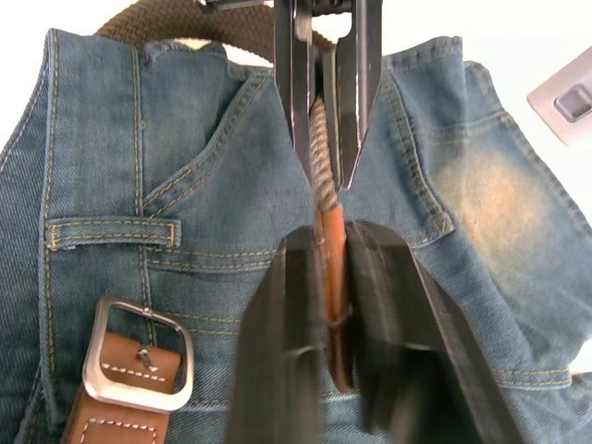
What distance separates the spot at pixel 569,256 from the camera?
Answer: 30.7 centimetres
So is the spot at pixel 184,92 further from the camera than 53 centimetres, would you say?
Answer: no
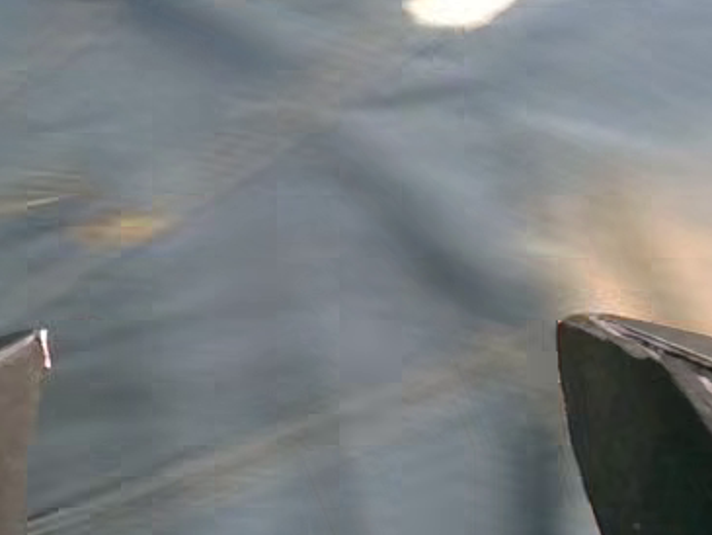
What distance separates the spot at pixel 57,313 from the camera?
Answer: 20.7 centimetres
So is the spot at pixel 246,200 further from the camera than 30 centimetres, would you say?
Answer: no
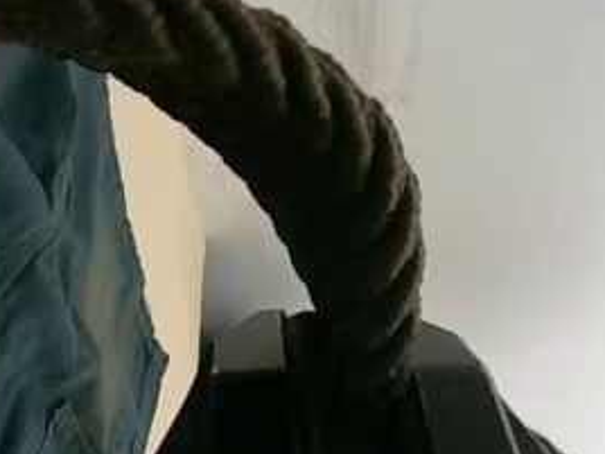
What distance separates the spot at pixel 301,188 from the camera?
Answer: 6.9 centimetres
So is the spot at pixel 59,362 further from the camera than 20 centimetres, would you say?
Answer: yes
